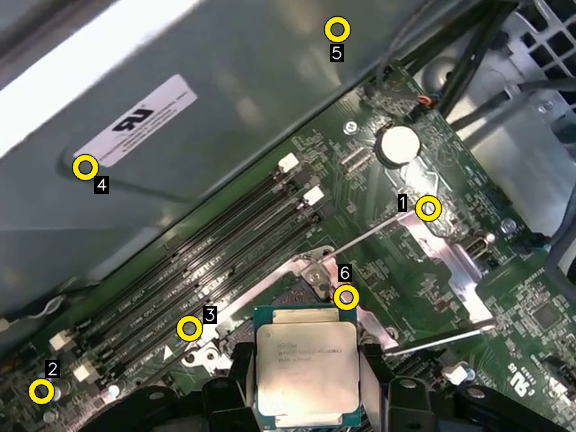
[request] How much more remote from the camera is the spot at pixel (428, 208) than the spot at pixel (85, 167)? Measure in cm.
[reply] 10.8
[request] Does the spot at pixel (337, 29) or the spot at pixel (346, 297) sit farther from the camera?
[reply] spot at pixel (346, 297)
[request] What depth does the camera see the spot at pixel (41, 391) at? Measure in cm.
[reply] 19.8
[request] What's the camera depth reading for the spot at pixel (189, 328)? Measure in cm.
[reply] 19.6
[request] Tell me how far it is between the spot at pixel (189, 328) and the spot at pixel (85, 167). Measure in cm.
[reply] 13.1
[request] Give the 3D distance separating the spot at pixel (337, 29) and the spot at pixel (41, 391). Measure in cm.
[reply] 23.6
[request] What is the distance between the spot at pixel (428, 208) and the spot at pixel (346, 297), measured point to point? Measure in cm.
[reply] 6.7
